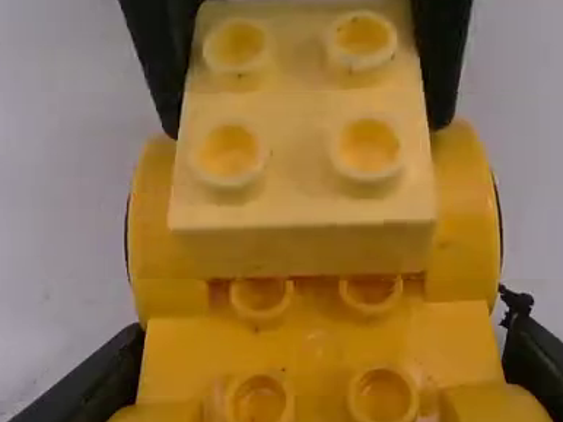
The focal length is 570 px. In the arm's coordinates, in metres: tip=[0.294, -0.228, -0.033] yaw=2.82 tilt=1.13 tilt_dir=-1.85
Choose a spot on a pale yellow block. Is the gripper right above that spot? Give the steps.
Pale yellow block: at (279, 215)
Where the gripper would land: (329, 351)
Gap right in the picture ≈ -0.003 m
Gap up in the picture ≈ 0.003 m
Picture right, in the arm's axes = (cos(yaw), sin(yaw)) = (cos(2.82), sin(2.82)) = (-0.949, 0.316)
Picture up, in the arm's axes = (-sin(yaw), cos(yaw)) = (-0.316, -0.949)
Move = gap right * picture right + gap up * picture up = -0.003 * (-0.949, 0.316) + 0.003 * (-0.316, -0.949) = (0.002, -0.004) m
Target = tip + move = (0.294, -0.228) + (0.002, -0.004) = (0.296, -0.232) m
Distance to move = sqrt(0.002^2 + (-0.004)^2) = 0.004 m
Lined up (within 0.02 m)? 0.004 < 0.02, so yes
